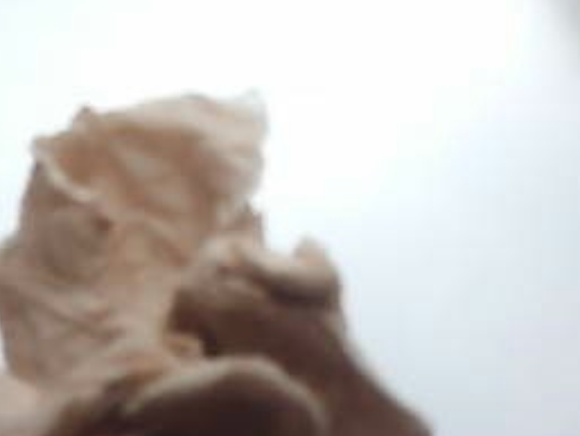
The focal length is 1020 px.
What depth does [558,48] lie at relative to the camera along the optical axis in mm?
565

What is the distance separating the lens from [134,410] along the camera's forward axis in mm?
104

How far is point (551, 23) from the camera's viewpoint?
22.74 inches

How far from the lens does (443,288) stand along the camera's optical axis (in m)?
0.420

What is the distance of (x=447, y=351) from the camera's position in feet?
1.318

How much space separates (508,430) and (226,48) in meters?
0.195

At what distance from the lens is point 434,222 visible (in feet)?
1.442

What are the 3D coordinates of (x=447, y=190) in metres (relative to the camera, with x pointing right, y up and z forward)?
(0.070, 0.012, 0.455)

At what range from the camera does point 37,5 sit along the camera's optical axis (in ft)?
1.326

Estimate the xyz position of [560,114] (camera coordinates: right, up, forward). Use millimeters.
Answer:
(140, 54, 529)

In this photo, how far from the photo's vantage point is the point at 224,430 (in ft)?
0.346

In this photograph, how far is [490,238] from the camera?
1.479 feet

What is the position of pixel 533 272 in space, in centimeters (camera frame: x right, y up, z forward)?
(10.6, -2.3, 45.1)
